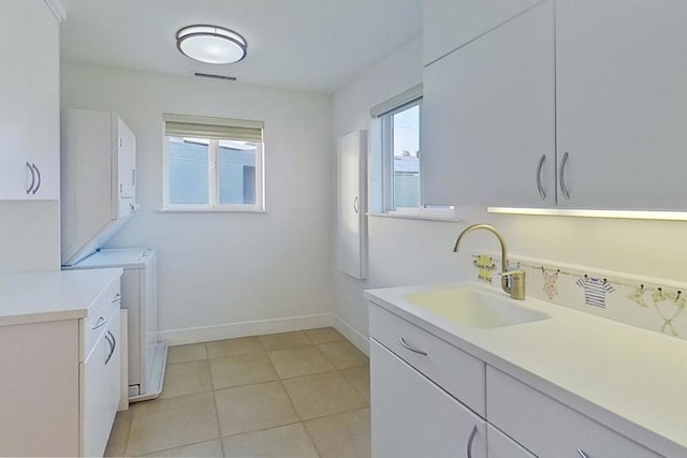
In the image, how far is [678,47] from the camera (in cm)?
85

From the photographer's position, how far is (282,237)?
3764mm

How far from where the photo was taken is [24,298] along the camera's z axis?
1.60m

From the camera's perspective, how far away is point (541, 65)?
46.2 inches

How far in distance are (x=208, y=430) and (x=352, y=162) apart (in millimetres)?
2208

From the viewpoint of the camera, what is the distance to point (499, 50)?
4.34 ft

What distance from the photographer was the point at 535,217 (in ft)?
5.14

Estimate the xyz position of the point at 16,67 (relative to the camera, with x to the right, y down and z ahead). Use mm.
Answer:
(-1453, -720, 1669)

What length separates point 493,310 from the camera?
1.59 meters

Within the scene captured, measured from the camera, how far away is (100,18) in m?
2.30

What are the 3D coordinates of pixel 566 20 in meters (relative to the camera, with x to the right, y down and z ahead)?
(0.65, -0.60, 1.09)

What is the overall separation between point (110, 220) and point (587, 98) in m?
2.58

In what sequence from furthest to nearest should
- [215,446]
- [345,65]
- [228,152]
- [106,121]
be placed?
[228,152]
[345,65]
[106,121]
[215,446]

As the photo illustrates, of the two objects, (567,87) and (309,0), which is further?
(309,0)

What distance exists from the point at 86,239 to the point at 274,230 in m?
1.64

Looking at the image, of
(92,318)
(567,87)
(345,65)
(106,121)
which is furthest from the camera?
(345,65)

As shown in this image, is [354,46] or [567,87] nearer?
[567,87]

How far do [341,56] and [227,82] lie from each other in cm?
120

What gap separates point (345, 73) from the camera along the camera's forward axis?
3.22m

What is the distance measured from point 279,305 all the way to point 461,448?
2.88 metres

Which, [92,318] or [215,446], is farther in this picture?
[215,446]

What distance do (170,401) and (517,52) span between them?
2711 mm

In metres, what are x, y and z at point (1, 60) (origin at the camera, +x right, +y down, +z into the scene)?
(-1.42, -0.70, 1.56)
